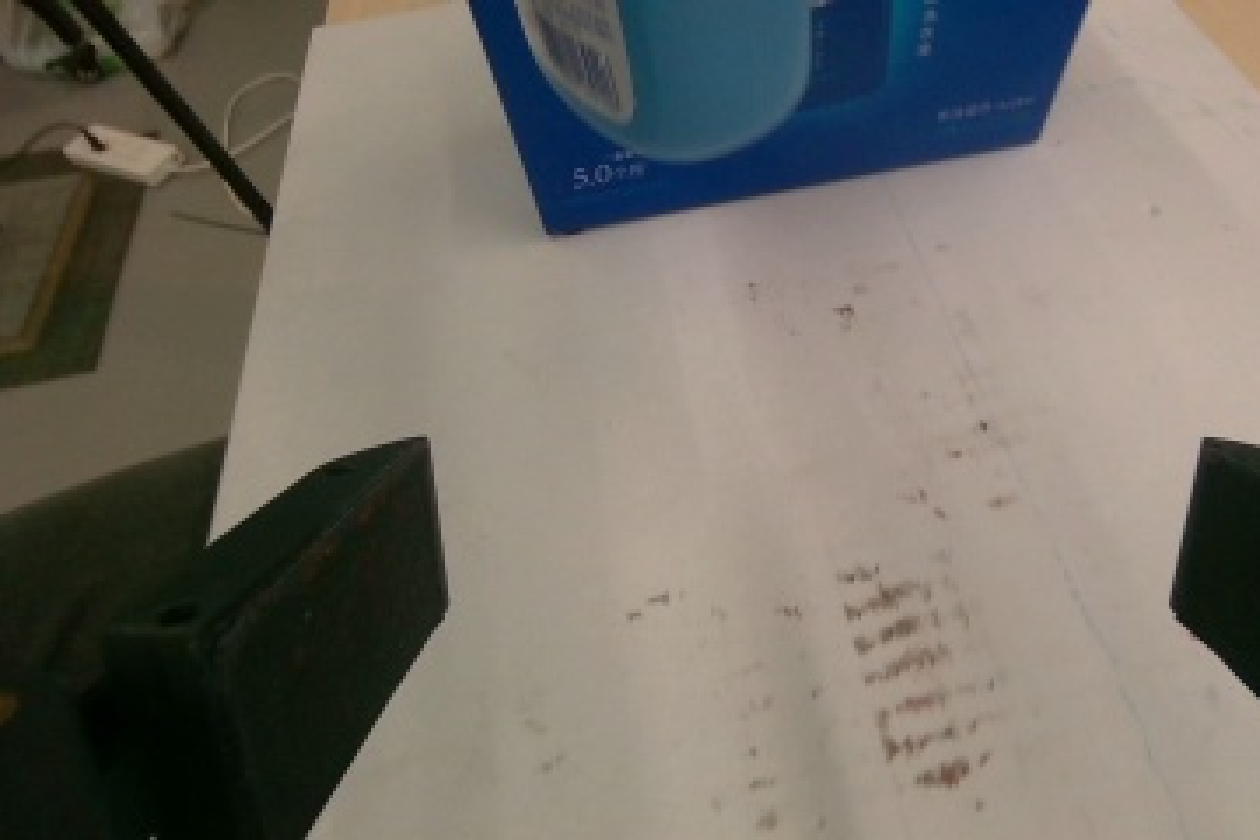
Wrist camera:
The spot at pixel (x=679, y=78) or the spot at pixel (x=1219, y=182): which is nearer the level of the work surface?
spot at pixel (x=1219, y=182)
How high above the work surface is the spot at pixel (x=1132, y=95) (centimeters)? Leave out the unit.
0.0
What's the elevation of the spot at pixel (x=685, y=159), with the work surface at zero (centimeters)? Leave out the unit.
3.1
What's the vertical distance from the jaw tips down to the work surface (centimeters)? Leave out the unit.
15.2
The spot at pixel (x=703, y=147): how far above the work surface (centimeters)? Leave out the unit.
3.5
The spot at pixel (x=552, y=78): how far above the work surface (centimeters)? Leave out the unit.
8.0
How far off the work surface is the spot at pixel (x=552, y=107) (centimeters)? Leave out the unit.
6.8
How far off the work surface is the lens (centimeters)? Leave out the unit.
25.1
